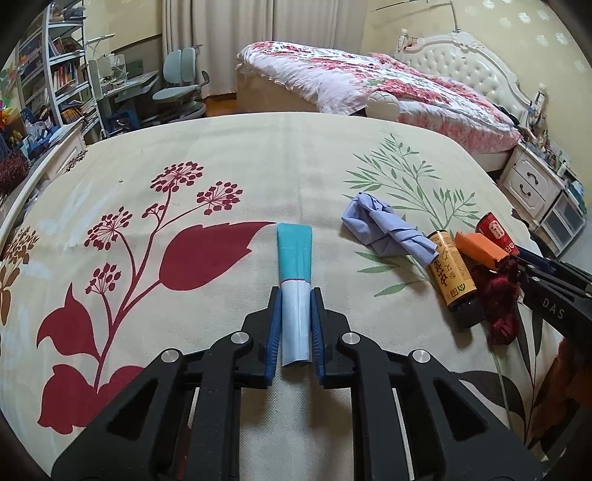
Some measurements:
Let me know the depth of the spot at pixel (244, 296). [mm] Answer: 128 mm
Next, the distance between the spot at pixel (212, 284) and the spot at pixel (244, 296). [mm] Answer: 22 mm
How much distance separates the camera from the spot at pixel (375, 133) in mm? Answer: 291 mm
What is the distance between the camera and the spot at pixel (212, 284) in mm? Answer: 131 mm
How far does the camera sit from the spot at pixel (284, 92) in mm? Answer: 839 mm
